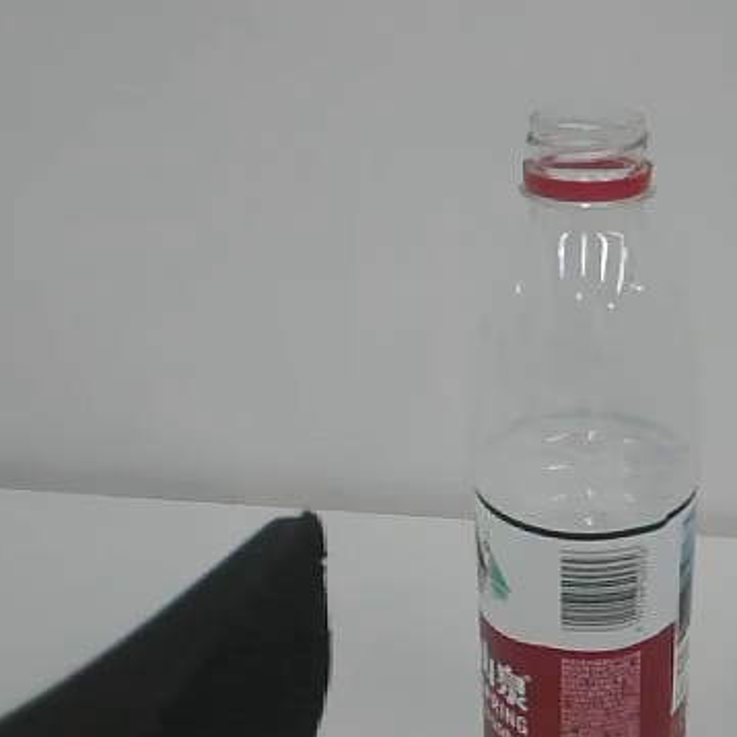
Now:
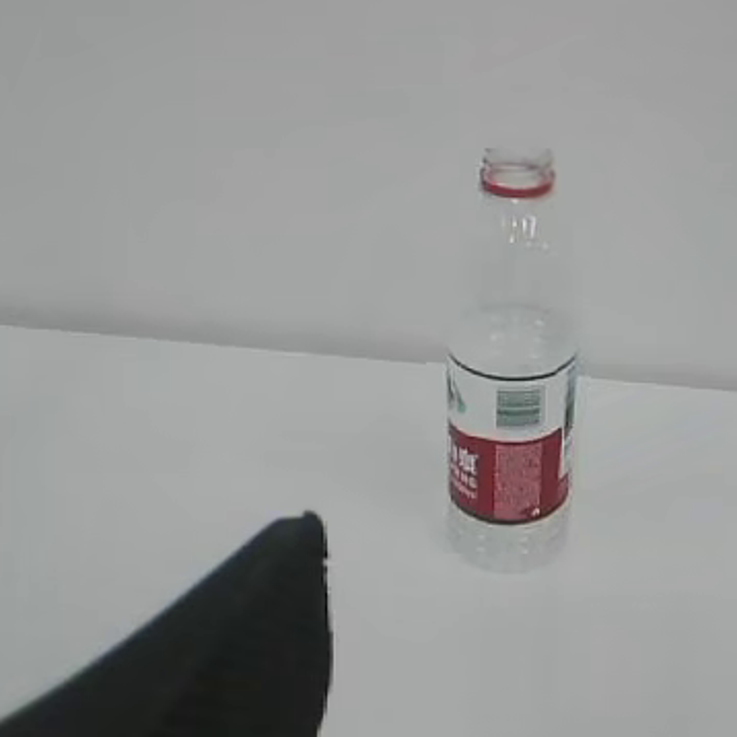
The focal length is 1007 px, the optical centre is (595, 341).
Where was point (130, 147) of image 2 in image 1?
[59, 242]
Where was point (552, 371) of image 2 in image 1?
[658, 521]
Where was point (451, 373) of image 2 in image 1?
[483, 530]
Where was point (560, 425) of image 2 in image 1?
[673, 618]
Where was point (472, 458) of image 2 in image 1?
[520, 680]
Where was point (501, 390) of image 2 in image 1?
[568, 557]
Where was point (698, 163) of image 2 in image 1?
out of view
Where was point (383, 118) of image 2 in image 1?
[394, 183]
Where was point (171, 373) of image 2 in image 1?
[101, 553]
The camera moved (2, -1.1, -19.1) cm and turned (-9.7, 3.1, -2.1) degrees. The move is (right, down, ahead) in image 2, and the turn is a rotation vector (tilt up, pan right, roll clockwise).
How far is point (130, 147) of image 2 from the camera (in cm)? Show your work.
Match in image 1: (59, 242)
Lens distortion: small
Corrected for the turn = (59, 242) rotated by (9.7, -3.1, 2.1) degrees = (-26, 37)
Shift in x = -26 - 130 = -156 px
Pixels from centre = -26 - 595 = -621 px
Depth = (focal length × move right - pixels from centre × move ahead) / shift = (1007 × 2 - (-621) × (-19.1)) / (-156) = (2014 - 11861.1) / (-156) = -9847.1 / (-156) = 63.1 cm
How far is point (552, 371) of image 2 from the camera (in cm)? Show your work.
Match in image 1: (658, 521)
Lens distortion: small
Corrected for the turn = (658, 521) rotated by (9.7, -3.1, 2.1) degrees = (599, 350)
Shift in x = 599 - 552 = 47 px
Pixels from centre = 599 - 595 = 4 px
Depth = (focal length × move right - pixels from centre × move ahead) / shift = (1007 × 2 - 4 × (-19.1)) / 47 = (2014 - (-76.4)) / 47 = 2090.4 / 47 = 44.5 cm
